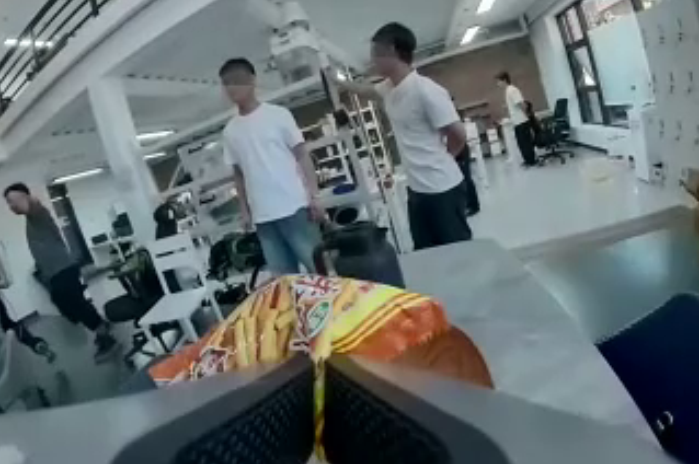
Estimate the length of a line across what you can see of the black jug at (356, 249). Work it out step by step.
True size ~ 15.7 cm
Opposite edges: (322, 244), (395, 256)
Size in pixels = sqrt((395 - 322)**2 + (256 - 244)**2) = 74 px
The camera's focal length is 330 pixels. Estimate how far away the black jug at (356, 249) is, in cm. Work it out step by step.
Distance = focal length * true size / size in pixels = 330 * 15.7 / 74 = 70.0 cm
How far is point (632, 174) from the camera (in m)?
3.160
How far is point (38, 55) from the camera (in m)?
3.168
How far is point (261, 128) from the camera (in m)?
1.816
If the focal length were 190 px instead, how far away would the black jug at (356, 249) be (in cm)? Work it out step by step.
Distance = focal length * true size / size in pixels = 190 * 15.7 / 74 = 40.3 cm
